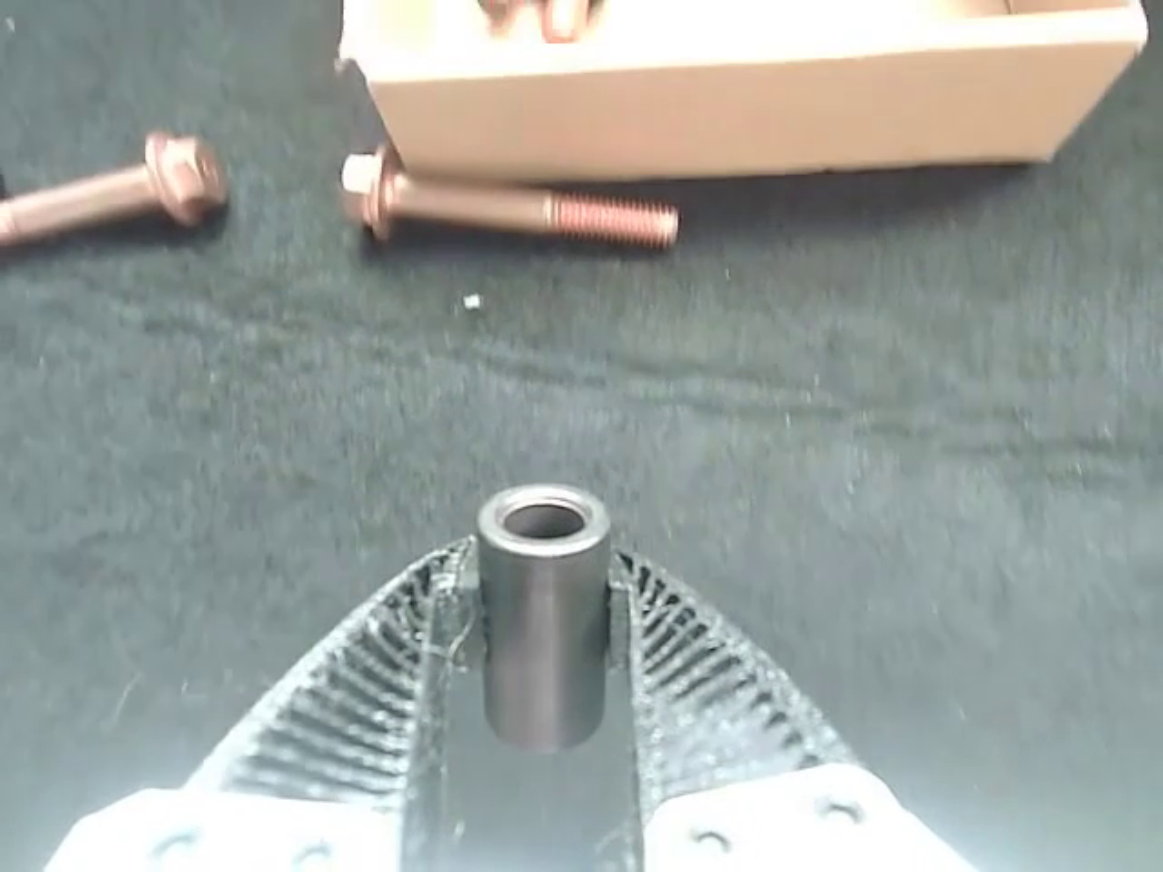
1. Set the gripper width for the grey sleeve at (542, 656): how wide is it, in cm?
1.8 centimeters.
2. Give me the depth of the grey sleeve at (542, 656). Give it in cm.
12.0 centimeters.
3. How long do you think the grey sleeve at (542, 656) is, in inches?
1.6 inches.
